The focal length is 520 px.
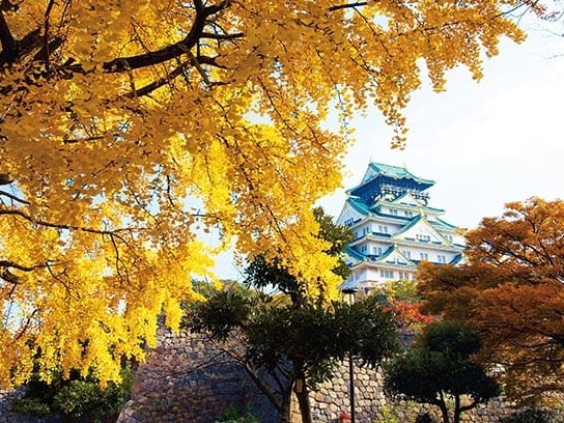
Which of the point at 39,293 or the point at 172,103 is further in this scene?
the point at 39,293

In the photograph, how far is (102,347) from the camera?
5.99 metres

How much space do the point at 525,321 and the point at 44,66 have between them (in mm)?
8054

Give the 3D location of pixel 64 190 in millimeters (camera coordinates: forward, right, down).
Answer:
(2172, -894, -88)

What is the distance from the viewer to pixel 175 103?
93.1 inches

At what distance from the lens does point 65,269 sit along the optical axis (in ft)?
16.8

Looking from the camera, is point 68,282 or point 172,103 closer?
point 172,103

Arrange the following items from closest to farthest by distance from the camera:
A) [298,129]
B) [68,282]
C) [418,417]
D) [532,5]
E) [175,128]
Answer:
[175,128]
[532,5]
[298,129]
[68,282]
[418,417]

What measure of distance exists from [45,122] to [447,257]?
35.8 meters

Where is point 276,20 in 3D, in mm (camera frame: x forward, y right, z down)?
(2286, -25, -838)

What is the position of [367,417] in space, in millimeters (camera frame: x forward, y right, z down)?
(11238, 1852, 4453)

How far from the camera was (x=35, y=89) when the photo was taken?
231cm

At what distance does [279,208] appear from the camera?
420 centimetres

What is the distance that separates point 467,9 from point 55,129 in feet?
8.03

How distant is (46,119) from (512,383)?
971 centimetres

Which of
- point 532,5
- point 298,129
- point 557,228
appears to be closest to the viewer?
point 532,5

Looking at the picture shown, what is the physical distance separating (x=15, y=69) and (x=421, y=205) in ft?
121

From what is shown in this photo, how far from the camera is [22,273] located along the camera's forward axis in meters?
5.32

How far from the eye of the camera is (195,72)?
12.7ft

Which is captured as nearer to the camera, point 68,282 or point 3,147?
point 3,147

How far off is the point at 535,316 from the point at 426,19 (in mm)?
6798

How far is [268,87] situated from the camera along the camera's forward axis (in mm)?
3584

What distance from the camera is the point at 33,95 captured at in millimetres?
2309
